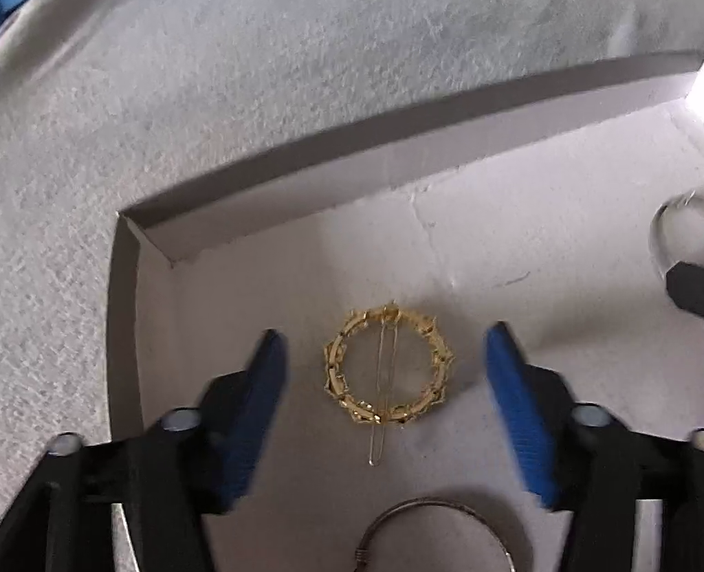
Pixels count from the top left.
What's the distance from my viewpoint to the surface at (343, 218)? 16.0 centimetres
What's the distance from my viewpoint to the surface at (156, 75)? 23.8 centimetres
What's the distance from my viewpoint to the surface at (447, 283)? 14.3 centimetres
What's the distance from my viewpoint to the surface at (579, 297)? 13.3 centimetres
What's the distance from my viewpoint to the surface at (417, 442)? 12.0 centimetres
